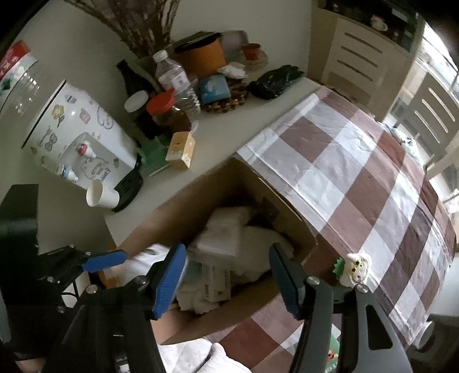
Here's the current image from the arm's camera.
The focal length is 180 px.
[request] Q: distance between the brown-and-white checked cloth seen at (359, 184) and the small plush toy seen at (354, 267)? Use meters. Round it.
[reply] Just about 0.19 meters.
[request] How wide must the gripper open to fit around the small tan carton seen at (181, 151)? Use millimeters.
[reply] Looks like 60 millimeters.
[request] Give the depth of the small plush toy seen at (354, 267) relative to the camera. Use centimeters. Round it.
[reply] Looks like 24 centimeters.
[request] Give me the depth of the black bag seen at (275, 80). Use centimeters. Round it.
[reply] 42 centimeters.
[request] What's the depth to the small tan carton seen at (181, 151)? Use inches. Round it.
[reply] Looks like 15 inches.
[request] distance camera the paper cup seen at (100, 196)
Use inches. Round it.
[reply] 13 inches or so.
